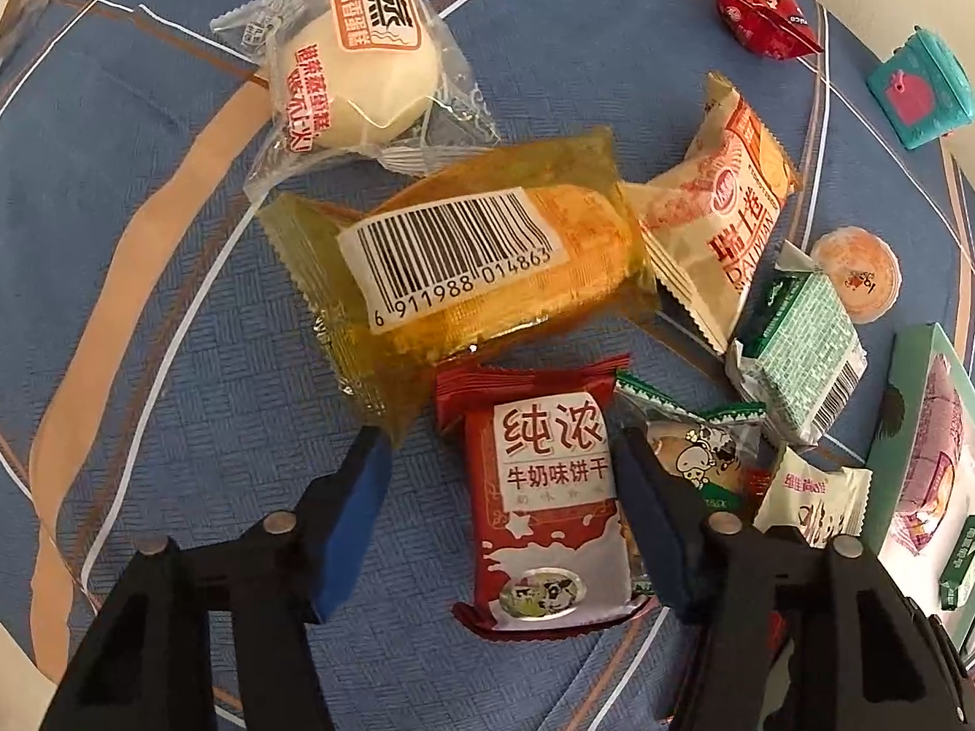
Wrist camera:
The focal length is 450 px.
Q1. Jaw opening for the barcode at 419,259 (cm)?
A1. That'd be about 2.4 centimetres.

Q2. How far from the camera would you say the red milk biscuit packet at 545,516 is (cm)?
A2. Maybe 10.4 centimetres.

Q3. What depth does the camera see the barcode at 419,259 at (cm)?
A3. It's about 10.1 centimetres away.

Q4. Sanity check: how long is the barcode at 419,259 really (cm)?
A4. Roughly 4.8 centimetres.

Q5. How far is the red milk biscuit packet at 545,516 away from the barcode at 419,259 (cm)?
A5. Somewhere around 7.0 centimetres.

